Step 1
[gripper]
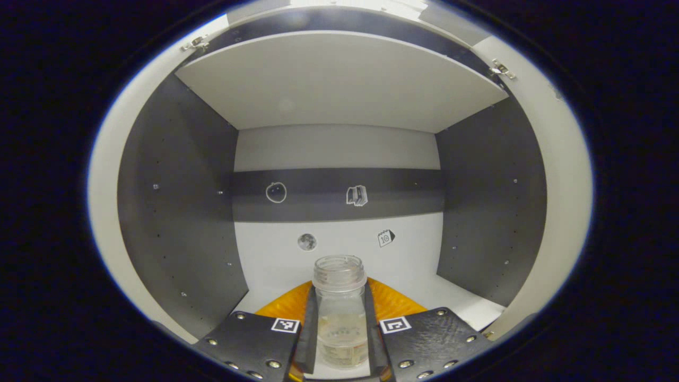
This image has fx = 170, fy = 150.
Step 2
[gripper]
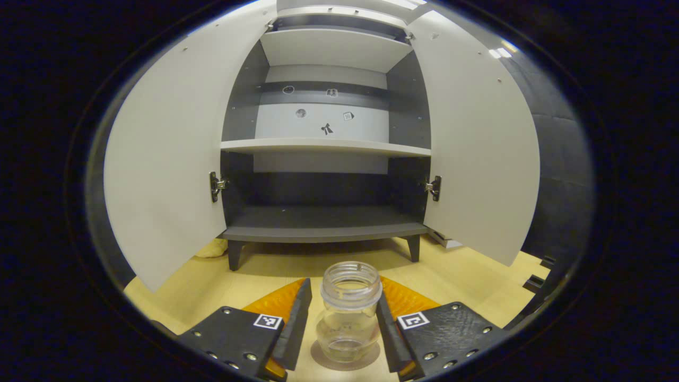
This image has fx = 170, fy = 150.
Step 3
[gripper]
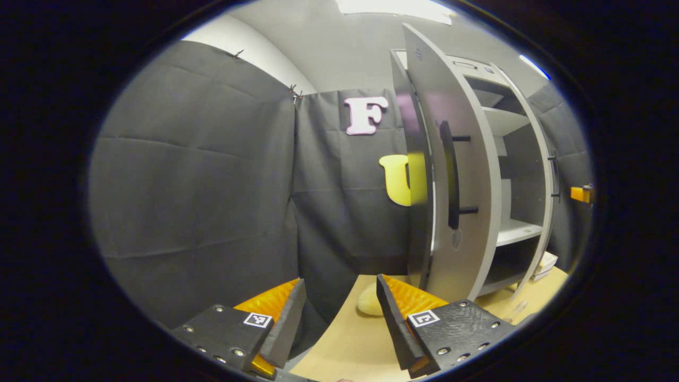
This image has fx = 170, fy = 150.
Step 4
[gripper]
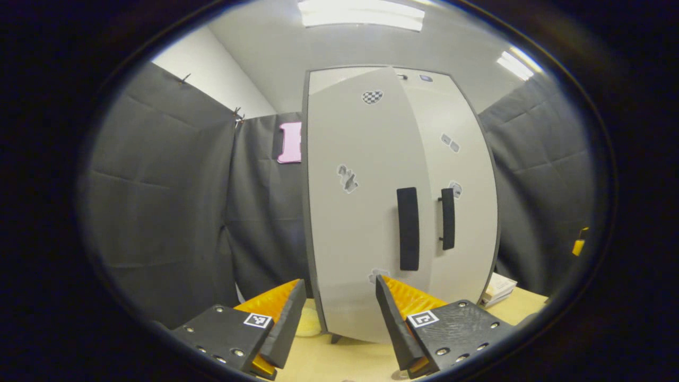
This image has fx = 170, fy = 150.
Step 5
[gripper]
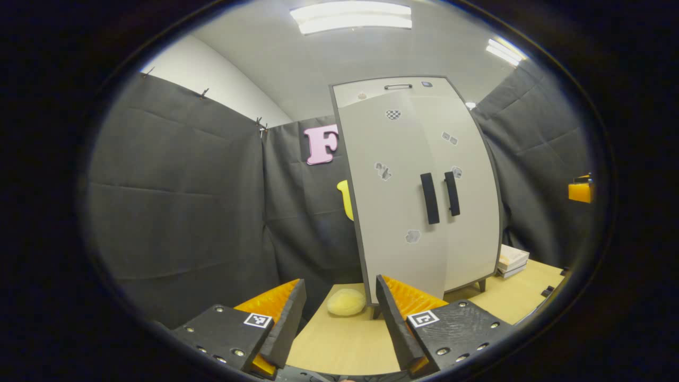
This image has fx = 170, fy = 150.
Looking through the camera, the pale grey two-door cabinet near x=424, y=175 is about 42 cm away.
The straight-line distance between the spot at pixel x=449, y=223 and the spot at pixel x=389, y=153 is 30 cm.
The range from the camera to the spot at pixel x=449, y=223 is 42 cm.
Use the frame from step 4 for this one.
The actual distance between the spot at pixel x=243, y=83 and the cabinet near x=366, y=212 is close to 223 cm.
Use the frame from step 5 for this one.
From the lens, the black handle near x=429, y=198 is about 41 cm away.
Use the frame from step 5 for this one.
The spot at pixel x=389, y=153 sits 48 cm from the camera.
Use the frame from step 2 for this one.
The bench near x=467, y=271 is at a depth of 34 cm.
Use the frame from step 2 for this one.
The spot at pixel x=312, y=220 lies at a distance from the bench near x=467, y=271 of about 48 cm.
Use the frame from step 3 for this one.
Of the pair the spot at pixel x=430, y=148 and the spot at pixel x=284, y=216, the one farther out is the spot at pixel x=284, y=216.
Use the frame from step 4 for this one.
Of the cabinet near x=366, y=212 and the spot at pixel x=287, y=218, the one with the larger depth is the spot at pixel x=287, y=218.
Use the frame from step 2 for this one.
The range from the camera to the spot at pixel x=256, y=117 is 49 cm.
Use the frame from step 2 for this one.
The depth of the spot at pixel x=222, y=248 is 37 cm.
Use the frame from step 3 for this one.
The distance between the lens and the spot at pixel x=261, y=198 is 68 cm.
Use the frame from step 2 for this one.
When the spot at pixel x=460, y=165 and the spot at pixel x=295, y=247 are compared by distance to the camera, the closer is the spot at pixel x=460, y=165.
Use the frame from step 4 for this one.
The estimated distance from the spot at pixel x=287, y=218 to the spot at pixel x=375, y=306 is 65 cm.
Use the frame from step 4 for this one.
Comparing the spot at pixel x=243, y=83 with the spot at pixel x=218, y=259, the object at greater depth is the spot at pixel x=243, y=83.
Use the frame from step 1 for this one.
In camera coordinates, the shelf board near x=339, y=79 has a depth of 19 cm.
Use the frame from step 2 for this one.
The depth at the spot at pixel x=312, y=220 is 41 cm.
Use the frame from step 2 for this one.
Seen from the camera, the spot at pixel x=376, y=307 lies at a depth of 10 cm.
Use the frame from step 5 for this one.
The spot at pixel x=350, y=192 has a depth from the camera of 52 cm.
